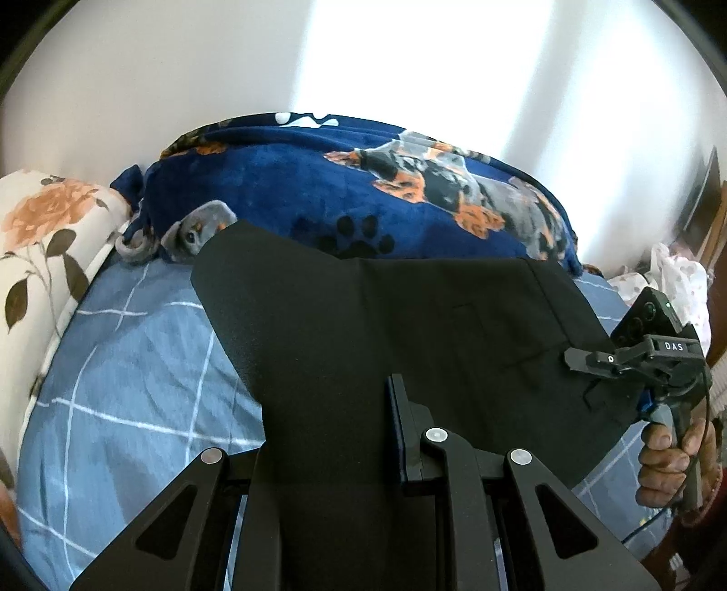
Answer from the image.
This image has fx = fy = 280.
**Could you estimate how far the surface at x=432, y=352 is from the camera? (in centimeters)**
It's about 16.3 centimeters away.

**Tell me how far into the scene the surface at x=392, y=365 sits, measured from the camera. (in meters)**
I'd estimate 0.146 meters.

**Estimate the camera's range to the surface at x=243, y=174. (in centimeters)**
25.3 centimeters from the camera.

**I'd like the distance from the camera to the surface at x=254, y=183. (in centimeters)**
Roughly 25.0 centimeters from the viewpoint.

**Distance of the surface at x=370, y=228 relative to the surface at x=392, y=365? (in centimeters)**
Around 17.1 centimeters, point to point.

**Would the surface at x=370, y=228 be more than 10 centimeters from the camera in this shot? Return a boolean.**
true

